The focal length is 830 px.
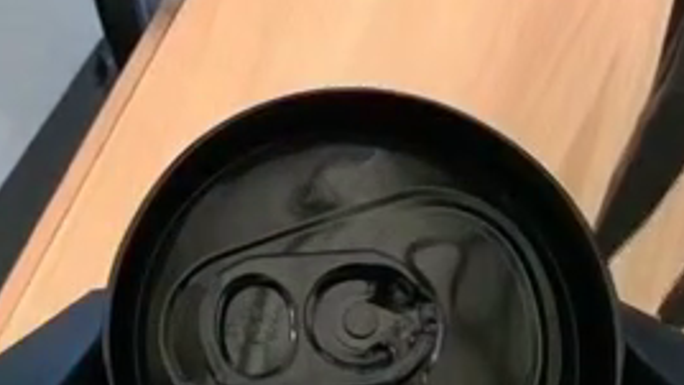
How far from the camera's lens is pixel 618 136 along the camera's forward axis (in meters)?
0.28

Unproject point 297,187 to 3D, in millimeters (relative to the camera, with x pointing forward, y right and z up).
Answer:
(94, -5, 1)

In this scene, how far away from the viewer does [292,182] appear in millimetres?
94

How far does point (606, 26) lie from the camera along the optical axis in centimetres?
29.8

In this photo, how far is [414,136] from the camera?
9.6cm

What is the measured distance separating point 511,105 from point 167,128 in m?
0.11

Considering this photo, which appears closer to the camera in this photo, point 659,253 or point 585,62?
point 585,62

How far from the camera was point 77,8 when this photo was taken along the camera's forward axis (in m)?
1.45

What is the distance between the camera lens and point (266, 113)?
9.3 cm

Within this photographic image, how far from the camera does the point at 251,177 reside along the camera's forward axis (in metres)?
0.09

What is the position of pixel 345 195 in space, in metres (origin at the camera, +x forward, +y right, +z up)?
(0.094, 0.000, 0.000)

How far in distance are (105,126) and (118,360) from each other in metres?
0.19

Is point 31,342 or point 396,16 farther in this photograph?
point 396,16

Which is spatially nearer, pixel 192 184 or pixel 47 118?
pixel 192 184

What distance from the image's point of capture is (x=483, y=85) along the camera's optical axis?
11.20 inches

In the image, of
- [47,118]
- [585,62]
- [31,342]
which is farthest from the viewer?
[47,118]

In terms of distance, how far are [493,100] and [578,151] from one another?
31 millimetres

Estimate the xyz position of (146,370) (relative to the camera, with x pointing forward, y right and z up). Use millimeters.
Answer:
(89, -22, -20)

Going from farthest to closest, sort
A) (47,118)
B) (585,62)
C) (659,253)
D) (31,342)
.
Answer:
1. (47,118)
2. (659,253)
3. (585,62)
4. (31,342)

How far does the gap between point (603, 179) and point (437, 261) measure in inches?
7.70

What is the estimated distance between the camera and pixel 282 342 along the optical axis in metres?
0.09

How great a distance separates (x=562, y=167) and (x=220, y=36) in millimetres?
121
